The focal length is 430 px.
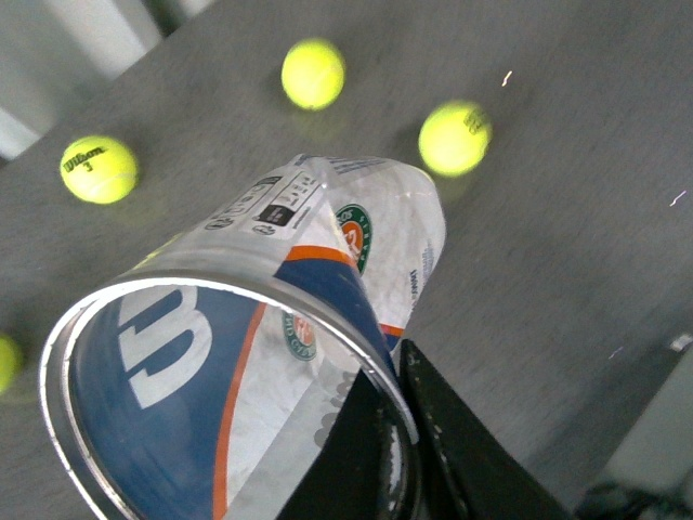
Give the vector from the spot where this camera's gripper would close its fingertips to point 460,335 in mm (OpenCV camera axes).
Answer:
(100, 44, 309)

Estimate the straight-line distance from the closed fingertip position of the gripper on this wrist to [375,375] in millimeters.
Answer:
27

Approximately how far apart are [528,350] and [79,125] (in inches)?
21.37

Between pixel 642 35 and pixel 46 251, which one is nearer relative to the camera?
pixel 46 251

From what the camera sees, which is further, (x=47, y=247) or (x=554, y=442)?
(x=47, y=247)

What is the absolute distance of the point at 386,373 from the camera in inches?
2.95

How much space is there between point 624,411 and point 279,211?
41.6cm

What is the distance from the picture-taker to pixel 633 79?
0.490m

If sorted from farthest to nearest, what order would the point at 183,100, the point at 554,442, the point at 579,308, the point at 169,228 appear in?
the point at 183,100
the point at 169,228
the point at 579,308
the point at 554,442

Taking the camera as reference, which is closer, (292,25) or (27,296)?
(27,296)

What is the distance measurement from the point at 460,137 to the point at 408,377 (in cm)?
36.2

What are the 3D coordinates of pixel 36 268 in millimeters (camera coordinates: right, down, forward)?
(-320, 2, 442)

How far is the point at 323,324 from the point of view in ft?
0.238

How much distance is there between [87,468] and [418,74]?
49.9 centimetres

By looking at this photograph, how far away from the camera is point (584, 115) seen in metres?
0.476

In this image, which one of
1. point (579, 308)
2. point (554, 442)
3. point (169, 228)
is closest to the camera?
point (554, 442)

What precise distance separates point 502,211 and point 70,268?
1.474ft

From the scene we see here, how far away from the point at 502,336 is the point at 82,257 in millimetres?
431

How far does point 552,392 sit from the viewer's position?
394mm

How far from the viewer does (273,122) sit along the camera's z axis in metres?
0.486

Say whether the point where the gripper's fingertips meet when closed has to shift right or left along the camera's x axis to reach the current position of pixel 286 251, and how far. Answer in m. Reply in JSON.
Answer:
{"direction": "left", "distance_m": 0.021}

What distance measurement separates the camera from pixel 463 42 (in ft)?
1.659

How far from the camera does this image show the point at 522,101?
48.2 cm

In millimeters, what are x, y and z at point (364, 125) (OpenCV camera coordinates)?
(20, -157, 479)

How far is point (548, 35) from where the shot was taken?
50.8cm

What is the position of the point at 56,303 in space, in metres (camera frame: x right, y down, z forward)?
(-0.291, 0.037, 0.430)

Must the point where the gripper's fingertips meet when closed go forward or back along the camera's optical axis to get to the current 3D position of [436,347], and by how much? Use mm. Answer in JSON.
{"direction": "forward", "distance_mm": 305}
